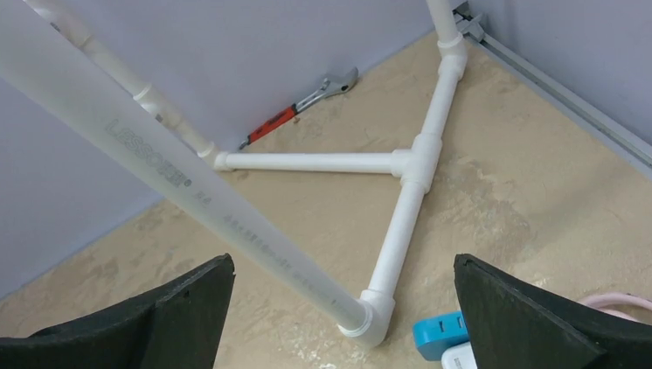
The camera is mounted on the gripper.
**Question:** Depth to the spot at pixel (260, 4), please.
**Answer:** about 55.7 cm

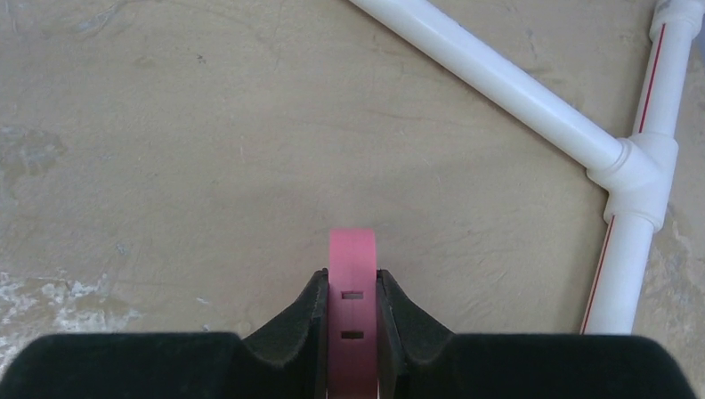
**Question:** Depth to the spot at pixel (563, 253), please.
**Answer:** about 25.5 cm

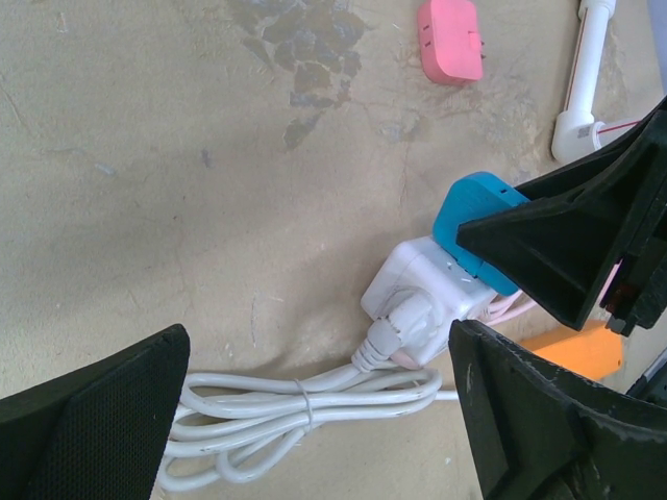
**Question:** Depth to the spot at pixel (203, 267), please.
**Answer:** about 25.7 cm

